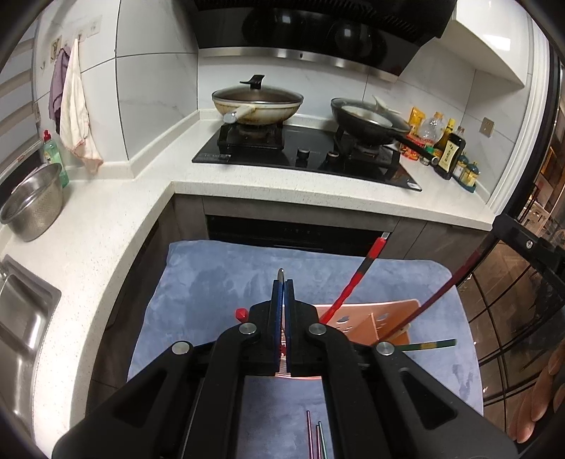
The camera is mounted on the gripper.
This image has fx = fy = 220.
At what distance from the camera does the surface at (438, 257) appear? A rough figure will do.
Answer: 0.74 metres from the camera.
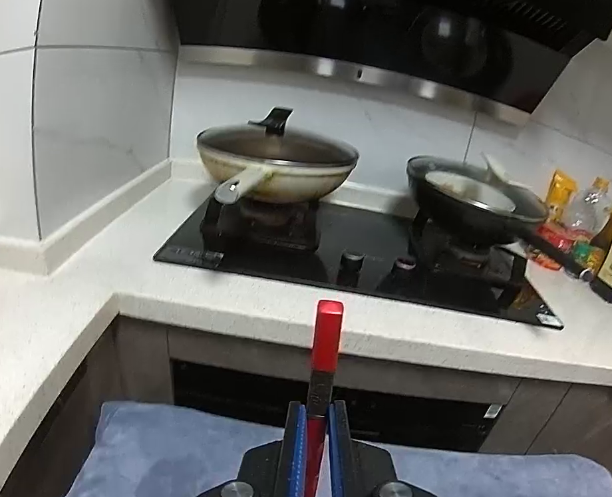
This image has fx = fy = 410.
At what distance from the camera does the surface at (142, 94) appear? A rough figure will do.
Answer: 0.83 metres from the camera.
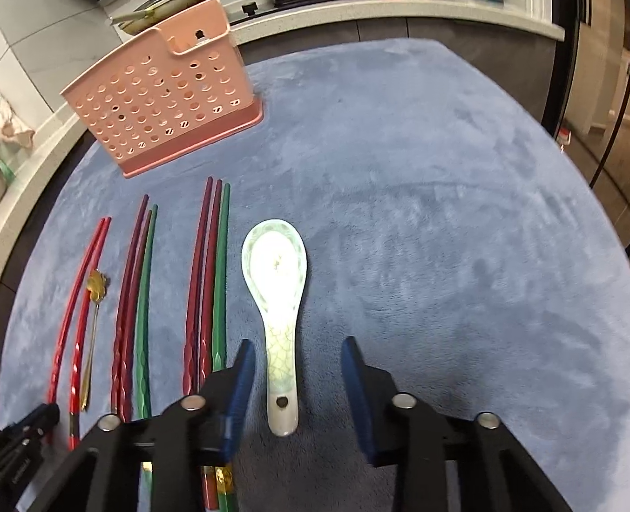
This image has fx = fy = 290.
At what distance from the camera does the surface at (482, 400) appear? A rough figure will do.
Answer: 0.11 metres from the camera.
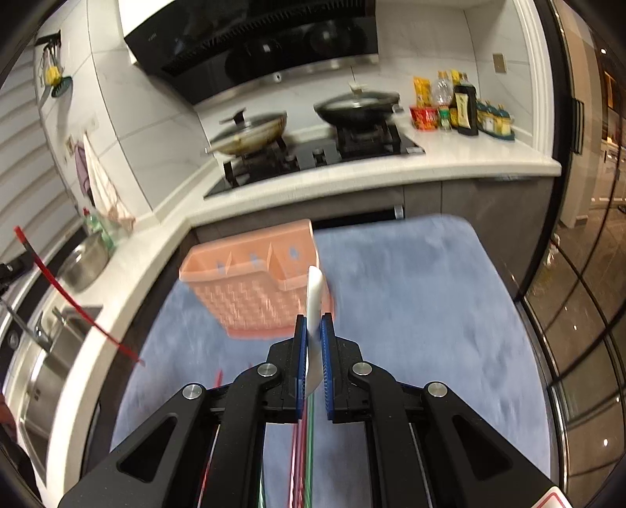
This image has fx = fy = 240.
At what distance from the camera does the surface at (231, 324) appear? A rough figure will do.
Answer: 0.36 metres from the camera.
